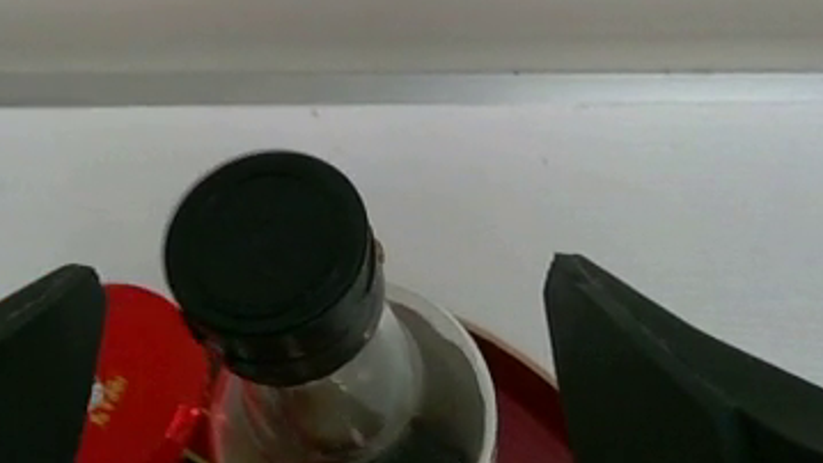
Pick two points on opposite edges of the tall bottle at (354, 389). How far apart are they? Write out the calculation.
Actual size ≈ 6.1 cm
Edges: (214, 428), (479, 355)
Apparent size = √((479 − 214)² + (428 − 355)²) = 275 px
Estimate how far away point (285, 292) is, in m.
0.13
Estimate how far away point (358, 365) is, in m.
0.15
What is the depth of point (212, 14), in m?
0.47
